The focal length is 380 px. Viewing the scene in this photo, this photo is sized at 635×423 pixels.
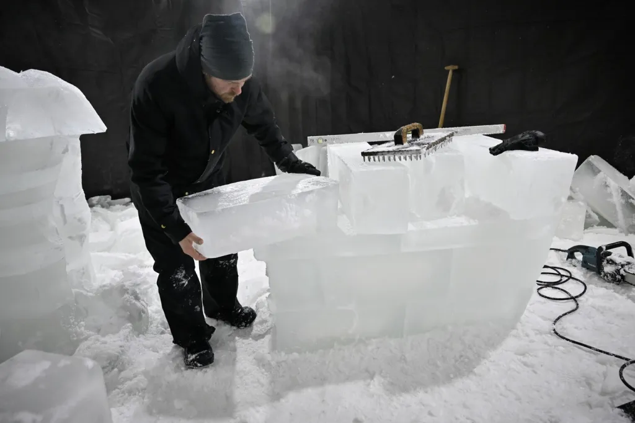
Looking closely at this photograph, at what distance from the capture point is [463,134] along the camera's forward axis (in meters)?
3.20

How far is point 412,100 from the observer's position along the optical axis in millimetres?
3992

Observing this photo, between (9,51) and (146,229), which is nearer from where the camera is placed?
(146,229)

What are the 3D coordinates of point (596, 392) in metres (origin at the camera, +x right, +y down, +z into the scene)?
(1.18, 0.77, 1.60)

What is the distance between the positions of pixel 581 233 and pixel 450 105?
1721mm

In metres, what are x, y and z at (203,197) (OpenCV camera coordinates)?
(-0.51, -0.06, 1.71)

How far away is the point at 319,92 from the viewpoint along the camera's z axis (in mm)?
4066

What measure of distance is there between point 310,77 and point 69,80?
2.47m

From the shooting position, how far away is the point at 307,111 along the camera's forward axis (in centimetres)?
414

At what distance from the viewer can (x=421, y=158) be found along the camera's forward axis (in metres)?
1.84

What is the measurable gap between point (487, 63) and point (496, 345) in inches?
117

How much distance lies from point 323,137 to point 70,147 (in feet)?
5.67

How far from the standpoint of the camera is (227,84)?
163cm

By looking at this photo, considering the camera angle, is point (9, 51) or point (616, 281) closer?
point (616, 281)

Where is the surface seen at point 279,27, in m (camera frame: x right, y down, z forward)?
(-0.39, -1.89, 3.91)

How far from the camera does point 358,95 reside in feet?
13.3

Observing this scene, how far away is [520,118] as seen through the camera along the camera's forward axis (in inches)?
153

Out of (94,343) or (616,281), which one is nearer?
(94,343)

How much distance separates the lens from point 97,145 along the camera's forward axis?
4.14 meters

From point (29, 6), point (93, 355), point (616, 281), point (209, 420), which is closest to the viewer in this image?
point (209, 420)

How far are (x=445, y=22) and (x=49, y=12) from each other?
12.6 ft

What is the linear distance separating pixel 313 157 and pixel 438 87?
184 cm

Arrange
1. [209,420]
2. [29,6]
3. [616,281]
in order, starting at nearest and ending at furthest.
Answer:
1. [209,420]
2. [616,281]
3. [29,6]
